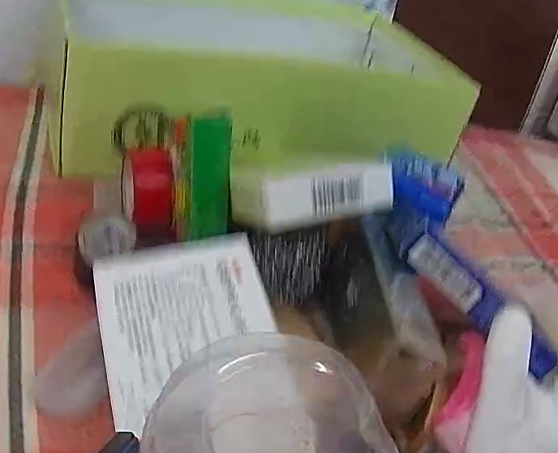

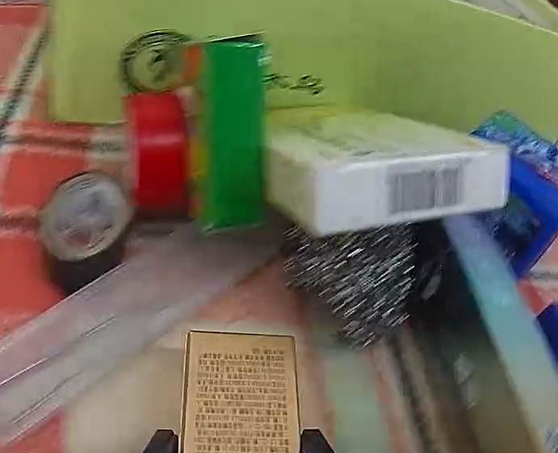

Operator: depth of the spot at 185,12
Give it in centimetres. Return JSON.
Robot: {"estimate_cm": 23.0}
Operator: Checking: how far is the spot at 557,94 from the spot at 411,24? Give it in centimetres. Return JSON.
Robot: {"estimate_cm": 10.5}
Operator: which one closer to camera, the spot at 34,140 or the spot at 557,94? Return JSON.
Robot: {"estimate": "spot at 34,140"}
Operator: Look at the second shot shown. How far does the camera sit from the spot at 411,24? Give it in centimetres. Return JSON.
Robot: {"estimate_cm": 25.4}
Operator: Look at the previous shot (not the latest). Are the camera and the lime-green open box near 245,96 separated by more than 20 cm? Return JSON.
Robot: {"estimate": true}
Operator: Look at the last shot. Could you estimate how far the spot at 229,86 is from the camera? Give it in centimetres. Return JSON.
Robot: {"estimate_cm": 18.2}
